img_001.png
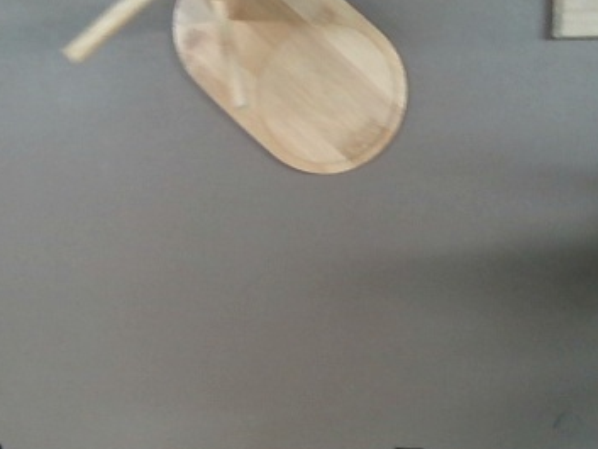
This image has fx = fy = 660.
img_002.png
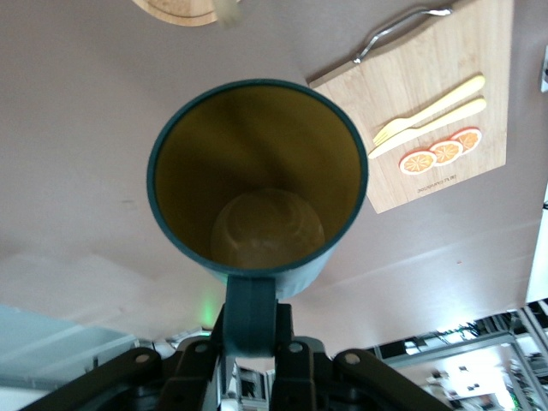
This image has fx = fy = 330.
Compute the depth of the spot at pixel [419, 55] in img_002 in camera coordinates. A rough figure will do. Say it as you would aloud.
four hundred three millimetres

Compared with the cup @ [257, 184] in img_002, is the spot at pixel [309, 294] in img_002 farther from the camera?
yes

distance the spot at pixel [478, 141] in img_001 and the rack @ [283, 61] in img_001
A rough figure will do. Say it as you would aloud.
one hundred eighty-eight millimetres

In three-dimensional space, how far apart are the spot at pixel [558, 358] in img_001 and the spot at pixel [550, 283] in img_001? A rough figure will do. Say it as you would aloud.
seventy-five millimetres

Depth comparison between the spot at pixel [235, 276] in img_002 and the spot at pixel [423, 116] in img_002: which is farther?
the spot at pixel [423, 116] in img_002

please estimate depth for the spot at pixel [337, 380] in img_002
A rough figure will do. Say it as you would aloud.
one hundred seven millimetres

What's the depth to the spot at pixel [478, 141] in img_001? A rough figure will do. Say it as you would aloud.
six hundred two millimetres

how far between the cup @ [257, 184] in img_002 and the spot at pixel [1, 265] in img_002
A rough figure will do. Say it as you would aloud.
seven hundred fourteen millimetres

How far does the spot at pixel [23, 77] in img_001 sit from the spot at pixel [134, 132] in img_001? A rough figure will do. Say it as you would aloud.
one hundred nine millimetres

